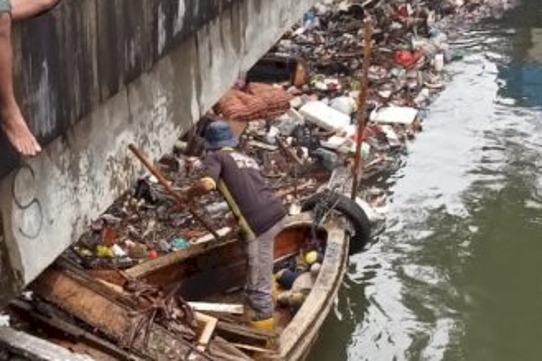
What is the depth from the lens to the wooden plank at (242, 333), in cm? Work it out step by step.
Opposite edges: (217, 329), (275, 336)
True span across the line of sight ≈ 42.6 cm
Apparent span = √((275 − 217)² + (336 − 329)²) = 58 px
Focal length ≈ 910 px
Depth = focal length × true span / apparent span = 910 × 42.6 / 58 = 668.4 cm
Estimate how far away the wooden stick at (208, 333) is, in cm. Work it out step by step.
Opposite edges: (199, 312), (201, 350)
True span across the line of sight ≈ 26.5 cm
Apparent span = √((201 − 199)² + (350 − 312)²) = 38 px
Depth = focal length × true span / apparent span = 910 × 26.5 / 38 = 634.6 cm
